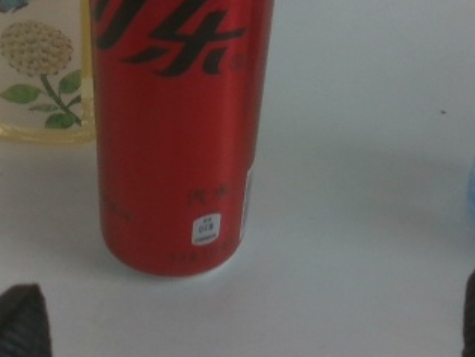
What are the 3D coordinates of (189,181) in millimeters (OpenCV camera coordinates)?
(-16, 1, 222)

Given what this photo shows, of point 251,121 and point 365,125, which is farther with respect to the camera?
point 365,125

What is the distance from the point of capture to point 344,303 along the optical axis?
25.3 centimetres

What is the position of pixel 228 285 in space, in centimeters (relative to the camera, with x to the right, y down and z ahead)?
(-0.3, 3.9, 25.5)

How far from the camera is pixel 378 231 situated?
28.5cm

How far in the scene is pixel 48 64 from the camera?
0.919 feet

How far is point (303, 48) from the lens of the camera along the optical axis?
0.399 meters

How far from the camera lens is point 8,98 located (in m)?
0.292

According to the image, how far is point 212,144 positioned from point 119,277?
7.0 centimetres

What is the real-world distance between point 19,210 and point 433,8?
12.47 inches

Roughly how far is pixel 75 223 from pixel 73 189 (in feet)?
0.066

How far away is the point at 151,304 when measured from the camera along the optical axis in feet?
0.802

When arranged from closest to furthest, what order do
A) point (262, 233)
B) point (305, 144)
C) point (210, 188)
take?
point (210, 188)
point (262, 233)
point (305, 144)

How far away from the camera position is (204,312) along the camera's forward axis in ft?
0.800

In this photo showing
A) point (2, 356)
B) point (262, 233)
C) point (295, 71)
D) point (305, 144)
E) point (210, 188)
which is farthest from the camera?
point (295, 71)

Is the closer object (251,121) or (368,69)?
(251,121)

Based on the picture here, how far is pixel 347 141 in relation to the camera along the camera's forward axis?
33.2 centimetres

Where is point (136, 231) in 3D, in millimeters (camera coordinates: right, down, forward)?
(-35, 18, 238)

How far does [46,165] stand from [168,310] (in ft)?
0.310

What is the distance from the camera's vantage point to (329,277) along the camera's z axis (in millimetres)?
262

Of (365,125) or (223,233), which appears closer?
(223,233)

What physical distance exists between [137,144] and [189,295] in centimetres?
6.6

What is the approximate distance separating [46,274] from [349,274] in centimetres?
11.3
